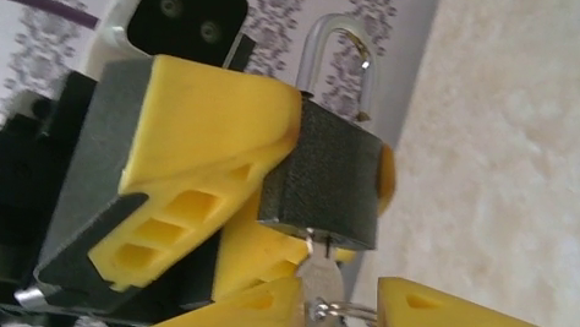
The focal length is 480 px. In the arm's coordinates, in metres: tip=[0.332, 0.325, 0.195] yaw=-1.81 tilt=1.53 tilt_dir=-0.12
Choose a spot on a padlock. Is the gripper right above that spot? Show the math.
Padlock: pixel (326, 175)
Where the gripper would land: right of the image
Gap right in the image ≈ 0.011 m, after correcting for the viewing angle (in raw pixels, the point is left of the landing spot)
Gap up in the image ≈ 0.022 m
Image right, in the arm's axes = (cos(yaw), sin(yaw)) = (cos(-1.81), sin(-1.81)) = (-0.237, -0.972)
Image up, in the arm's axes = (-sin(yaw), cos(yaw)) = (0.972, -0.237)
Move = gap right * image right + gap up * image up = 0.011 * (-0.237, -0.972) + 0.022 * (0.972, -0.237) = (0.019, -0.016) m
New position = tip + move = (0.332, 0.325) + (0.019, -0.016) = (0.351, 0.309) m
Length of the move = sqrt(0.019^2 + (-0.016)^2) = 0.025 m
Lined up (within 0.02 m)? 0.025 >= 0.02, so no
